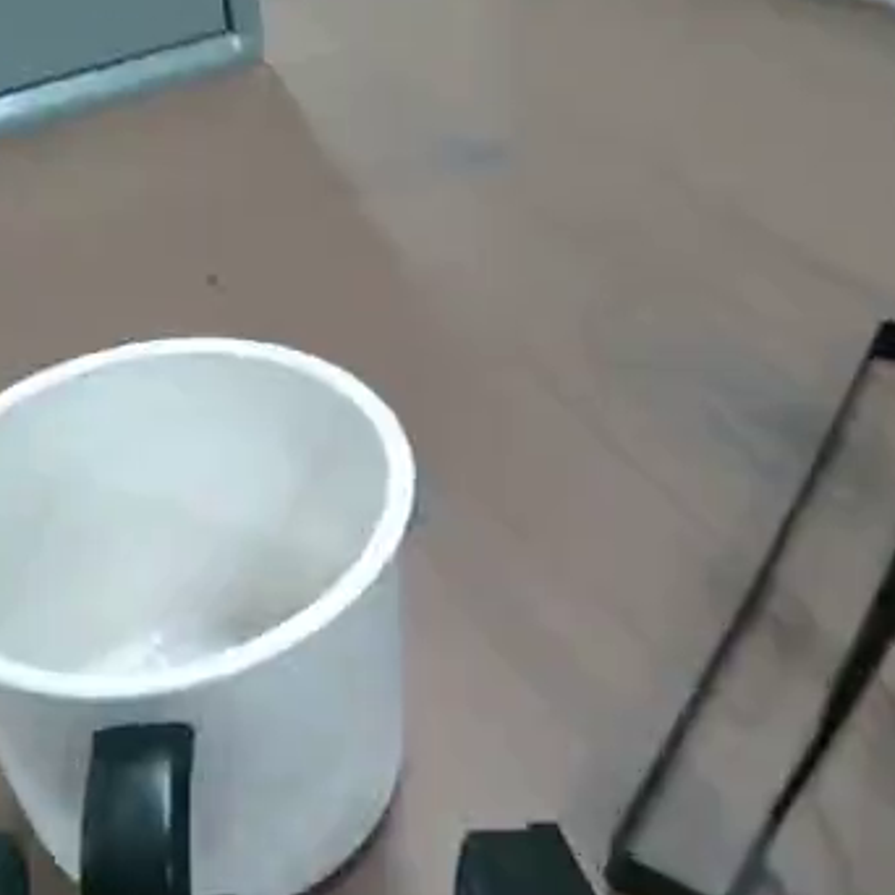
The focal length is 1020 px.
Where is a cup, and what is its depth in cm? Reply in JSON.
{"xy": [140, 553], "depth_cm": 24.1}
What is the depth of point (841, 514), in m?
0.283
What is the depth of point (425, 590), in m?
0.274
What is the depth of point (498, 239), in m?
0.415
